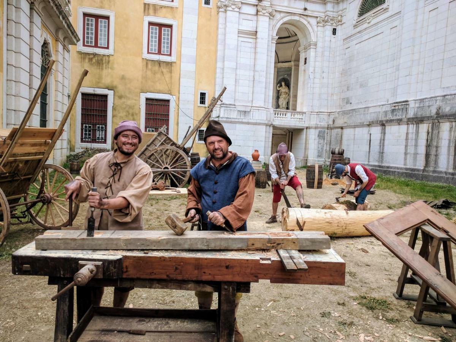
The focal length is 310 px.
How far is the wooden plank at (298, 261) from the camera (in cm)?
210.9
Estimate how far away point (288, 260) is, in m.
2.070
